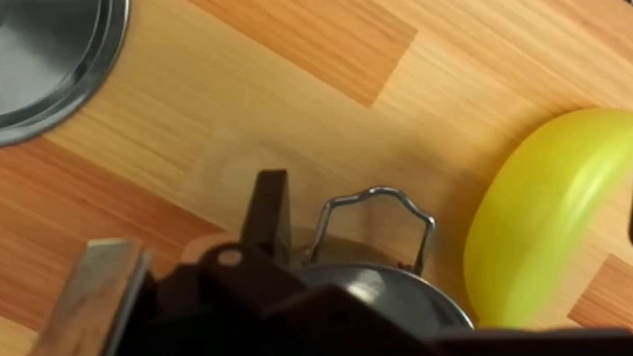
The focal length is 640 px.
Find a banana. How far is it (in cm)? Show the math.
Position in the image: (545, 215)
Edges: (495, 178), (584, 237)
Apparent size = √((584 − 495)² + (237 − 178)²) = 107 px
Actual size ≈ 3.4 cm
Depth = focal length × actual size ÷ apparent size = 640 × 3.4 ÷ 107 = 20.3 cm
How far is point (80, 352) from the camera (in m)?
0.09
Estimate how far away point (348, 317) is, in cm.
9.0
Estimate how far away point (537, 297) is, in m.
0.21
